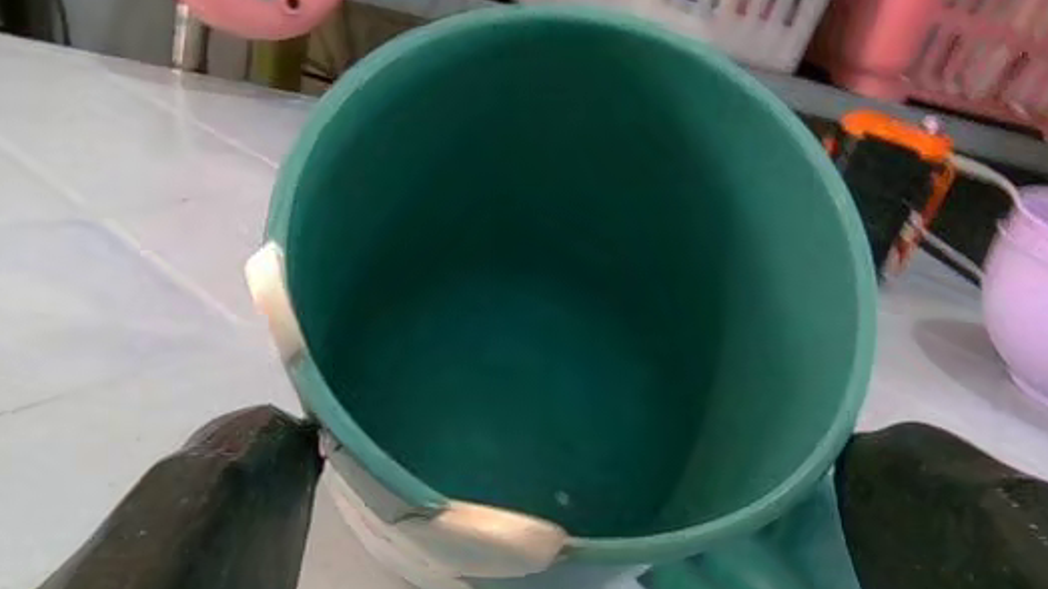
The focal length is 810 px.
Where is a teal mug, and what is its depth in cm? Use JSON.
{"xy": [562, 281], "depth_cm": 15.4}
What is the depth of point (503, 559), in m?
0.086
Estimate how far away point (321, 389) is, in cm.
8.5
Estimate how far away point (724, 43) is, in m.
0.567
